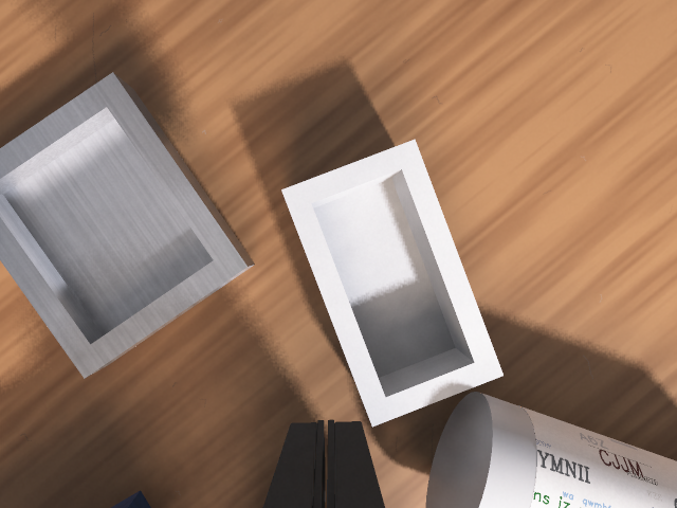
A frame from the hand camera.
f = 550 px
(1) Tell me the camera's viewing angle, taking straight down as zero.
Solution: About 2 deg
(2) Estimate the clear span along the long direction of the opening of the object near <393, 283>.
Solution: About 7 centimeters
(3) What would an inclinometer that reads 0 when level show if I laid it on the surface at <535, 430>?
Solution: About 63 deg
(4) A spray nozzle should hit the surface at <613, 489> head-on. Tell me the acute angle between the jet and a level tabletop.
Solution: About 52 deg
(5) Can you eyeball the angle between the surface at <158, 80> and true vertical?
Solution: About 90 deg
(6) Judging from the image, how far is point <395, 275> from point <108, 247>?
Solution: About 11 centimeters
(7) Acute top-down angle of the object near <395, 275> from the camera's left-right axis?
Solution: About 69 deg
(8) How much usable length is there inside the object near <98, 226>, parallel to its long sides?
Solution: About 7 centimeters
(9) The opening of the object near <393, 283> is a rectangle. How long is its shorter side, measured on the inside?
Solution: About 3 centimeters
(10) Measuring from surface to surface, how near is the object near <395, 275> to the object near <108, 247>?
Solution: About 2 centimeters
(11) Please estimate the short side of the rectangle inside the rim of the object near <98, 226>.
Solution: About 5 centimeters
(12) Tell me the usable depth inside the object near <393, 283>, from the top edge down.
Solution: About 3 centimeters
